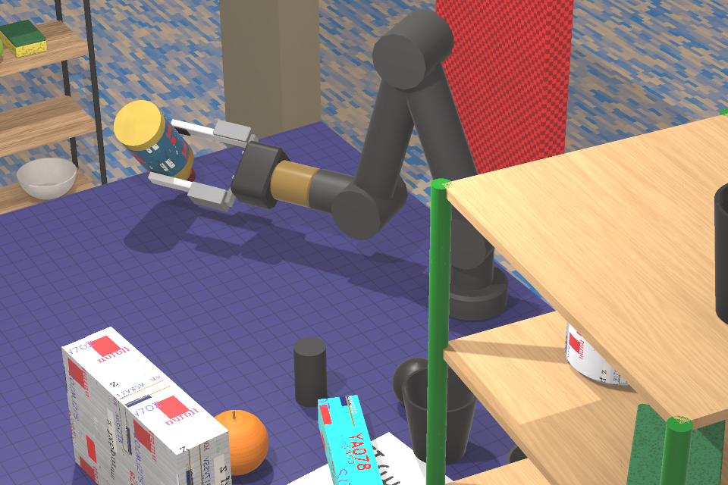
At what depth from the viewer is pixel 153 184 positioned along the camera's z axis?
92.67 inches

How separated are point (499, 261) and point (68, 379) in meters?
1.650

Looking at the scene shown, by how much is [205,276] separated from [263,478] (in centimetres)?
39.4

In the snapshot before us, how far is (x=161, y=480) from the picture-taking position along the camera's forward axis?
5.542 ft

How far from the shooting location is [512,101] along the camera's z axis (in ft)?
10.758

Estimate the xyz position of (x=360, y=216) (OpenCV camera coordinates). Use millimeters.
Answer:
(-4, -31, 2099)

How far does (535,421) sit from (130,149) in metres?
0.912

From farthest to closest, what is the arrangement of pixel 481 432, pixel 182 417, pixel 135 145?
pixel 135 145 > pixel 481 432 > pixel 182 417

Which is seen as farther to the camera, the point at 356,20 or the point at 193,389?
the point at 356,20

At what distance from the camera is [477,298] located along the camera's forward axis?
2.062 m

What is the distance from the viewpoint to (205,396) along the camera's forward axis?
1961mm

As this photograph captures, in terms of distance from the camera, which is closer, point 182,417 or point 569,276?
point 569,276

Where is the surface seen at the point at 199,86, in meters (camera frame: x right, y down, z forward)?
(-0.371, -0.350, 3.961)

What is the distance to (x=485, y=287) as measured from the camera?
2078mm

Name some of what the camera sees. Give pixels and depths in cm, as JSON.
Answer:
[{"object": "box", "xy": [138, 419], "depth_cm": 168.5}]

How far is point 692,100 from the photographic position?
3892 millimetres

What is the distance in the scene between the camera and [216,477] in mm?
1686

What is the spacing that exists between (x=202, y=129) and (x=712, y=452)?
1.053 metres
